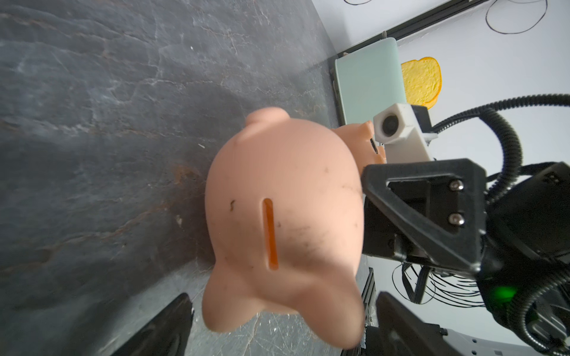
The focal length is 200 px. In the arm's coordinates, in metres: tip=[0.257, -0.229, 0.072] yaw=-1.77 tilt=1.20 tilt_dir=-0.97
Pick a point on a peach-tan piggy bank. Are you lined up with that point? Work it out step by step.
Peach-tan piggy bank: at (286, 215)
Where the gripper would land if lowered straight down: (283, 292)
Error right in the picture ≈ -0.013 m
Error up in the picture ≈ 0.032 m
Picture right, in the arm's axes = (cos(yaw), sin(yaw)) = (cos(-1.77), sin(-1.77)) = (-0.198, -0.980)
Picture up, in the arm's axes = (-sin(yaw), cos(yaw)) = (0.980, -0.198)
Move = error right × picture right + error up × picture up = -0.013 × (-0.198, -0.980) + 0.032 × (0.980, -0.198) = (0.034, 0.006) m
Goal = tip + move = (0.257, -0.229) + (0.034, 0.006) = (0.291, -0.223) m
Length of the move = √(0.034² + 0.006²) = 0.035 m
Lined up (within 0.02 m)? 0.035 ≥ 0.02, so no
